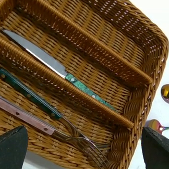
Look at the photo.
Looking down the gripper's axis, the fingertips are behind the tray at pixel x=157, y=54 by 25cm.
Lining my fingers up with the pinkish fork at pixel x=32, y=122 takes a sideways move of 8cm left.
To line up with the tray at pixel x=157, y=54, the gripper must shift right.
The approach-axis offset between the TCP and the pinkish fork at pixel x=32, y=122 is 9cm.
